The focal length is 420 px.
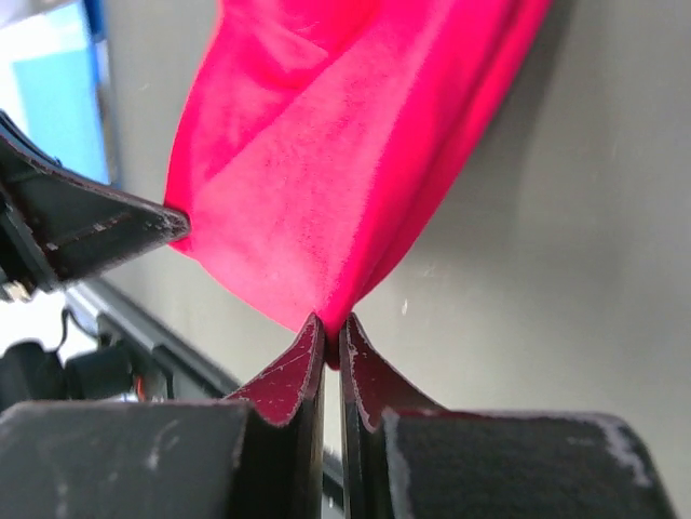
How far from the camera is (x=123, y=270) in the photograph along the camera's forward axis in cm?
48.1

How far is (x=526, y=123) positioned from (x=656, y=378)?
4.17 inches

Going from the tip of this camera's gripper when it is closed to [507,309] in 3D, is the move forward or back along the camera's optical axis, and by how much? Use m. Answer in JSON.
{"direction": "forward", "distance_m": 0.037}

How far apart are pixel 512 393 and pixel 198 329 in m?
0.29

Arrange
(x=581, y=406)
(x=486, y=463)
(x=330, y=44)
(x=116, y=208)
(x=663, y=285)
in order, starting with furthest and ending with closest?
(x=116, y=208) → (x=330, y=44) → (x=581, y=406) → (x=663, y=285) → (x=486, y=463)

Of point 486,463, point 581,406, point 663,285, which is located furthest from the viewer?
point 581,406

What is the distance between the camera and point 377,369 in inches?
3.75

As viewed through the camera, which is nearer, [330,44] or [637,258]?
[637,258]

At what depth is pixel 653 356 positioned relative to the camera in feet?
0.50

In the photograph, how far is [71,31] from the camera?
0.42 metres

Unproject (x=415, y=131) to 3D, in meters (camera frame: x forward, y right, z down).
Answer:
(0.158, 0.025, -0.049)

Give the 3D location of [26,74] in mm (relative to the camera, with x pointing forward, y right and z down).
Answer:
(538, -408, -241)

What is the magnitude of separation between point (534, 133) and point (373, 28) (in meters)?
0.08

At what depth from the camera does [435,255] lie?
0.20 meters

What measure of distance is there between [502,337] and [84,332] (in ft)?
2.00

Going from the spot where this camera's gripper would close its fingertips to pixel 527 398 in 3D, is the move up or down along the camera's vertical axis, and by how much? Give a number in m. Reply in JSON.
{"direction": "down", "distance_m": 0.040}

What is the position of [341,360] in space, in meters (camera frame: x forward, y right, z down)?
(0.103, -0.001, 0.023)

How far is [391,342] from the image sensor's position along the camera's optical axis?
0.23 meters

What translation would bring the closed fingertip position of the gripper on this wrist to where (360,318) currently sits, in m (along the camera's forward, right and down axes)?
(0.098, 0.011, 0.011)

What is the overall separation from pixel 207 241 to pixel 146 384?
0.29 m

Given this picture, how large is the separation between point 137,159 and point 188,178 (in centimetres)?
16.0

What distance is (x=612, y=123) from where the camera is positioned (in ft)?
0.48

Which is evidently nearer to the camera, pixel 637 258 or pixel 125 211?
pixel 637 258

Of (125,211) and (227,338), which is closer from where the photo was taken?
(125,211)

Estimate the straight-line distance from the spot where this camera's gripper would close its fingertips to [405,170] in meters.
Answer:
0.06

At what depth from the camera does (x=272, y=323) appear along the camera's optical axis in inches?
12.12

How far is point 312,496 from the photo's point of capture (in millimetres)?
67
